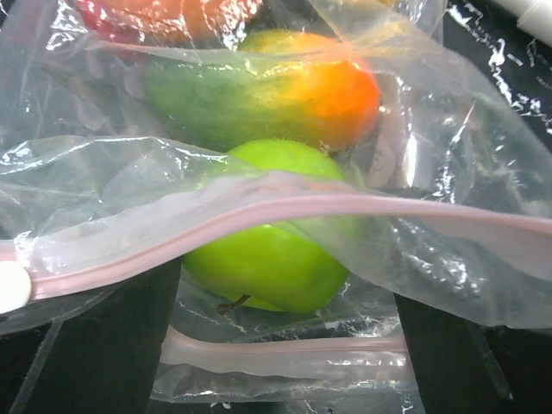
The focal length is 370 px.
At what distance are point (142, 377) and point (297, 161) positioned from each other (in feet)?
0.294

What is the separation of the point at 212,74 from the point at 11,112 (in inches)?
4.94

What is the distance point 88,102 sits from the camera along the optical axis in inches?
7.98

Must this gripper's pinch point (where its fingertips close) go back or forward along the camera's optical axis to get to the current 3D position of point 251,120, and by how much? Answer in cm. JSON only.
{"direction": "forward", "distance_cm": 2.4}

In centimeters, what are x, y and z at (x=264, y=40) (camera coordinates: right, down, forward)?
(-0.5, -7.9, 17.8)

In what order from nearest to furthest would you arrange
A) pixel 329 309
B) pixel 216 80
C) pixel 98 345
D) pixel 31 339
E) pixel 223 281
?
pixel 31 339, pixel 98 345, pixel 223 281, pixel 216 80, pixel 329 309

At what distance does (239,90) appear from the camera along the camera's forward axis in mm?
170

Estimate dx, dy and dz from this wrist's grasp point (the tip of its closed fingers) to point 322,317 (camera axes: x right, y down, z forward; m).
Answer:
(0.021, 0.039, 0.045)

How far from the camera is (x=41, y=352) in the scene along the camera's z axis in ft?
0.225

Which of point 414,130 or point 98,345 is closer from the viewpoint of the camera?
point 98,345

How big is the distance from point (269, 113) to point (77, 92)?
111mm

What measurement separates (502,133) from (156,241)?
0.222 m

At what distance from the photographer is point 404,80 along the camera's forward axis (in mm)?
194

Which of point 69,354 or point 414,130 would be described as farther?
point 414,130

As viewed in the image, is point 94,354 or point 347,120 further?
point 347,120

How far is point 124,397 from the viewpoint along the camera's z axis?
0.333 ft

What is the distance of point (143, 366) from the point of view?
115 millimetres

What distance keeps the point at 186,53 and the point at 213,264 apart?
10.6 cm

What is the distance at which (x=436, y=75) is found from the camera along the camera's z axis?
0.689ft

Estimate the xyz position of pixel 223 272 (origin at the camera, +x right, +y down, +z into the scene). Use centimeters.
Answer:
(-1.9, 2.4, 13.8)

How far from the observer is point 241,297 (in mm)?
150

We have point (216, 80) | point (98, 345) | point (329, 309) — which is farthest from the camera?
point (329, 309)

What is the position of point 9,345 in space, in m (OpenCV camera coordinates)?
(-0.043, 0.023, 0.061)

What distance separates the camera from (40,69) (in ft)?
0.685

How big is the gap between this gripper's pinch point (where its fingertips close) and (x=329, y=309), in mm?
61

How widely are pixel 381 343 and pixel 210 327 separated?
88 millimetres

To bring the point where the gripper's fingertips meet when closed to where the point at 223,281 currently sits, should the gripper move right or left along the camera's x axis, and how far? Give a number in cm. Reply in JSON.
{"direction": "left", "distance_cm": 2.3}
